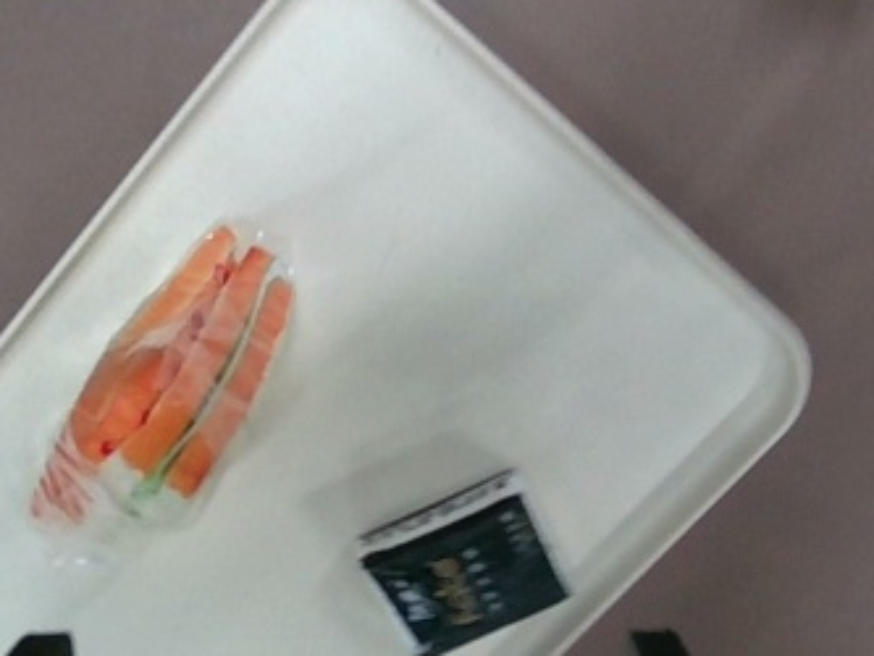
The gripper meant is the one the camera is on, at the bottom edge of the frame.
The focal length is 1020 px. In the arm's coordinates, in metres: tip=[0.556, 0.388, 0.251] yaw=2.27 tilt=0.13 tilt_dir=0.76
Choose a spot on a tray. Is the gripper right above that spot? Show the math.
Tray: pixel (439, 234)
Where the gripper would land: (395, 269)
Offset right in the picture: about 0.019 m
Offset up in the picture: about 0.013 m
Picture right, in the arm's axes = (cos(yaw), sin(yaw)) = (cos(2.27), sin(2.27)) = (-0.644, 0.765)
Picture up, in the arm's axes = (-sin(yaw), cos(yaw)) = (-0.765, -0.644)
Move = offset right * picture right + offset up * picture up = 0.019 * (-0.644, 0.765) + 0.013 * (-0.765, -0.644) = (-0.022, 0.006) m
Goal = tip + move = (0.556, 0.388) + (-0.022, 0.006) = (0.534, 0.394) m
Length of the move = sqrt((-0.022)^2 + 0.006^2) = 0.023 m
Lined up (within 0.02 m)? 0.023 >= 0.02, so no
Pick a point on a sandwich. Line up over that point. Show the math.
Sandwich: pixel (169, 379)
Where the gripper would land: (395, 269)
Offset right in the picture: about -0.070 m
Offset up in the picture: about -0.015 m
Picture right, in the arm's axes = (cos(yaw), sin(yaw)) = (cos(2.27), sin(2.27)) = (-0.644, 0.765)
Picture up, in the arm's axes = (-sin(yaw), cos(yaw)) = (-0.765, -0.644)
Move = offset right * picture right + offset up * picture up = -0.070 * (-0.644, 0.765) + (-0.015) * (-0.765, -0.644) = (0.057, -0.044) m
Goal = tip + move = (0.556, 0.388) + (0.057, -0.044) = (0.613, 0.344) m
Length of the move = sqrt(0.057^2 + (-0.044)^2) = 0.072 m
Lined up before the move (within 0.02 m)? 0.072 >= 0.02, so no
